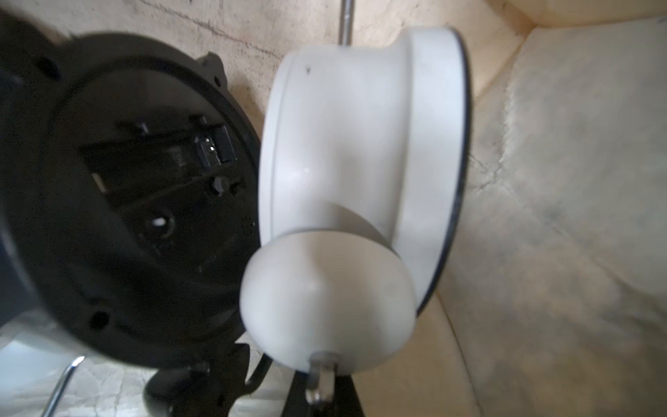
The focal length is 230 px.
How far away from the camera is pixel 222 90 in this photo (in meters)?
0.102

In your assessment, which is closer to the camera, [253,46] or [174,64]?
[174,64]

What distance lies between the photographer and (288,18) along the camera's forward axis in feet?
0.393

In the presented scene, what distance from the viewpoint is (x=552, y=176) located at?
94mm

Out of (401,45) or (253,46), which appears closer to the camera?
(401,45)

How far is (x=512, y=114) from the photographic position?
114 millimetres

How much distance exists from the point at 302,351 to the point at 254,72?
13.0 cm

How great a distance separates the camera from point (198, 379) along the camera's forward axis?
0.260 ft

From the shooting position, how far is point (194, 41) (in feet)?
0.390

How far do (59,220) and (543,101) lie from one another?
169 mm

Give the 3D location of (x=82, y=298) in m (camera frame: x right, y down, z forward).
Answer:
(-0.053, 0.016, 0.051)

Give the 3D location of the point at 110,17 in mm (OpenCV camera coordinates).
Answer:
(-100, -88, 109)

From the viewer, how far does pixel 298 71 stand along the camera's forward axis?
2.67 inches

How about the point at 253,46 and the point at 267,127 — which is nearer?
the point at 267,127

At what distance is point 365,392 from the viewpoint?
4.62 inches

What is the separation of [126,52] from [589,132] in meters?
0.157

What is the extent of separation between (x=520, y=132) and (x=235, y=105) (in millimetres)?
134
